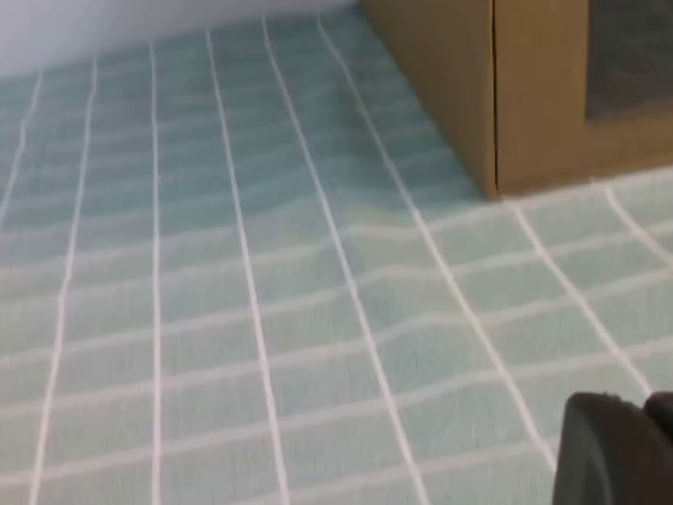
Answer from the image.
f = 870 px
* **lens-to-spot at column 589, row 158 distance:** 437 mm
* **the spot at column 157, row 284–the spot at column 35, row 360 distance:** 68 mm
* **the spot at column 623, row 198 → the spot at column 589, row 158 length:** 26 mm
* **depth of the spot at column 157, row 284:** 418 mm
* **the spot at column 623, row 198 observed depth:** 431 mm
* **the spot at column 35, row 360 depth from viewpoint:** 380 mm
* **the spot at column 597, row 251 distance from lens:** 397 mm
